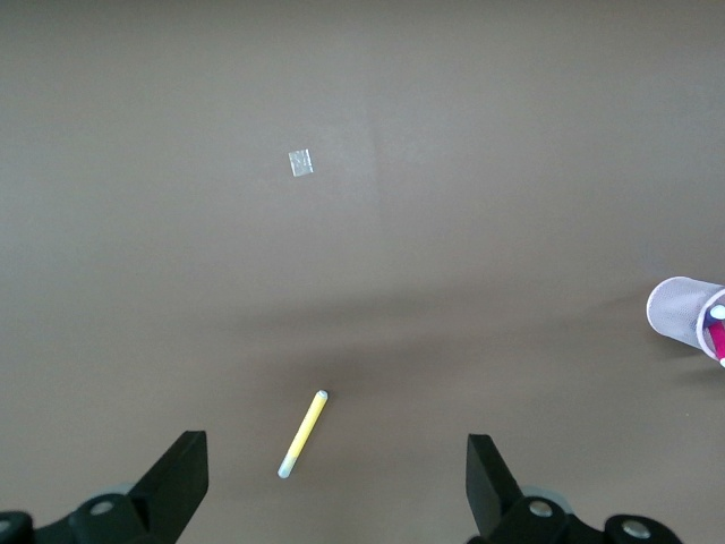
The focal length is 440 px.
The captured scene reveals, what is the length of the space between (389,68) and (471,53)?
0.101 metres

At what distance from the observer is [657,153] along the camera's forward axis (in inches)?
21.56

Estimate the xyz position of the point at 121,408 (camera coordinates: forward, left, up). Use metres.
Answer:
(0.583, 0.327, -0.176)

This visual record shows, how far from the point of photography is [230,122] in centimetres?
53.3

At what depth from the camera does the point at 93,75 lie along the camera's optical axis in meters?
0.521

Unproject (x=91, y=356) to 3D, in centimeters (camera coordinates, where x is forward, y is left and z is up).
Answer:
(57.1, 36.1, -10.4)

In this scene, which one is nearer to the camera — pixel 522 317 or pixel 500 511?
pixel 500 511

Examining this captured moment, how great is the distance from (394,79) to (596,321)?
15.92 inches

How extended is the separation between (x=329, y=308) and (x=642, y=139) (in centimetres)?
44.9

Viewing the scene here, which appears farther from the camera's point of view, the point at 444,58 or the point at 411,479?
the point at 411,479

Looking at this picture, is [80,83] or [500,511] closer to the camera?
[500,511]

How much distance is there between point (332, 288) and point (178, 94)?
300 millimetres

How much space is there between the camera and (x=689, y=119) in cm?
54.2

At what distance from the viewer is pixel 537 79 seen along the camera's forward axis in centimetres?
53.2

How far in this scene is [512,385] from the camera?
58.9 cm

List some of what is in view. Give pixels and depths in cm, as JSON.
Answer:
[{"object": "yellow pen", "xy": [305, 434], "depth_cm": 58.3}]

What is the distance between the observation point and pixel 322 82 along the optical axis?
0.528 metres

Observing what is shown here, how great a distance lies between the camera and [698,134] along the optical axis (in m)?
0.545
